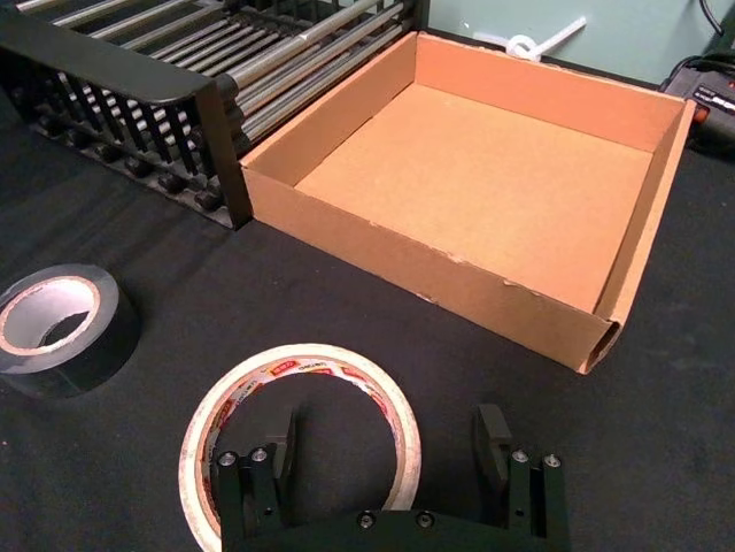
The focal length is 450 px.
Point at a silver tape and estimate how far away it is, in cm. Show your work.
Pixel: (60, 311)
Opposite edges: (69, 265), (69, 396)
Size in the image = 396 - 265 = 131 px
Actual size: about 6.2 cm
Distance from the camera = focal length * actual size / size in the image = 450 * 6.2 / 131 = 21.3 cm
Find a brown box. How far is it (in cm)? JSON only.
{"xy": [496, 183], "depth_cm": 28.9}
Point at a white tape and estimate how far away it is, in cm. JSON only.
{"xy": [284, 361], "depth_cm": 20.1}
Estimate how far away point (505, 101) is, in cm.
34.2
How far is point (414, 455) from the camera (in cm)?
17.3
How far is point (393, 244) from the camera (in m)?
0.214
